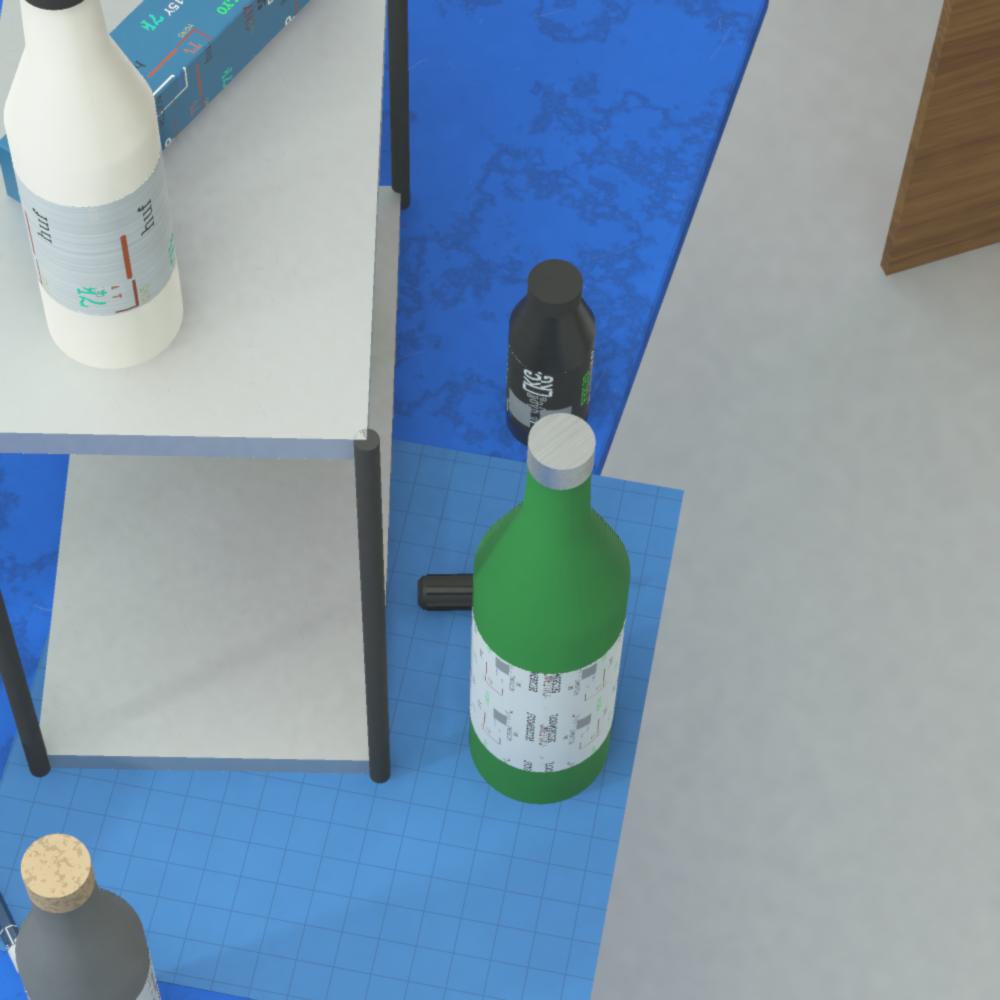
Let me know whether the bottle at (549, 349) is farther from the camera than 2 m.
Options: No | Yes
-> No
Pick the nearer of the spot at (190, 578) and the spot at (942, 136).
Options: the spot at (190, 578) | the spot at (942, 136)
-> the spot at (190, 578)
Is the spot at (946, 145) farther from the camera than the spot at (235, 442), or is it the other way around?
Options: the spot at (235, 442) | the spot at (946, 145)
-> the spot at (946, 145)
Out of the spot at (218, 33) and the spot at (599, 335), which is closer in?
Options: the spot at (599, 335) | the spot at (218, 33)
-> the spot at (218, 33)
What depth does the camera see the spot at (226, 230) at?
Options: 1.2 m | 1.8 m | 0.5 m | 0.8 m
-> 1.2 m
